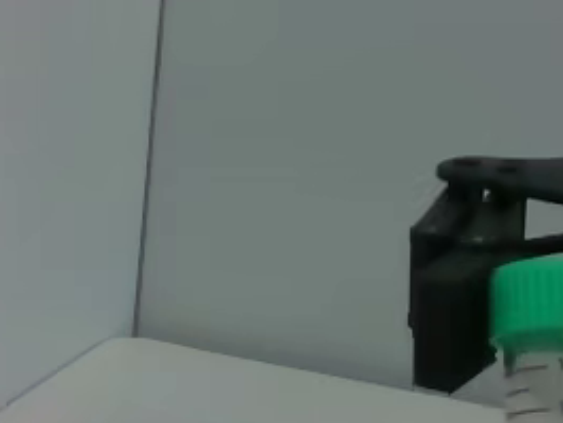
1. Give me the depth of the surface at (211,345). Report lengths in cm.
roughly 90.0 cm
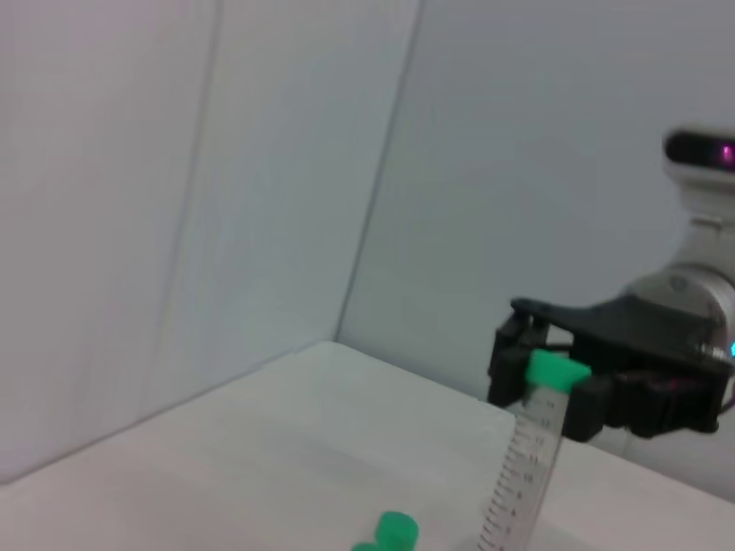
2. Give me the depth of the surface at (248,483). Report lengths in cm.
roughly 55.7 cm
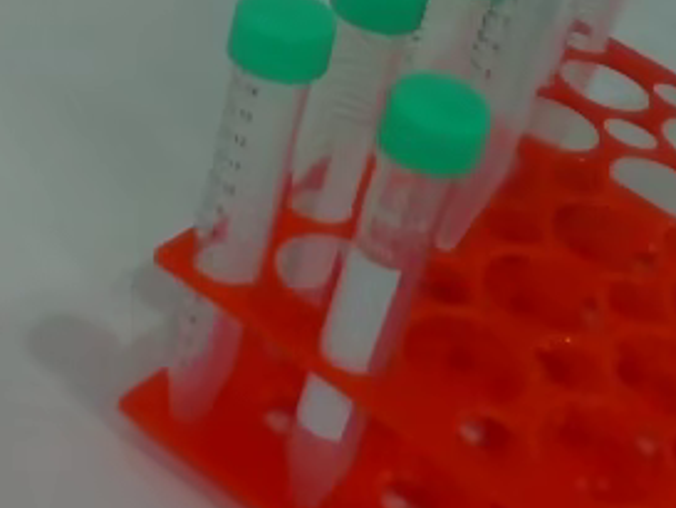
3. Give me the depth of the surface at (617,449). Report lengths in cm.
roughly 32.8 cm
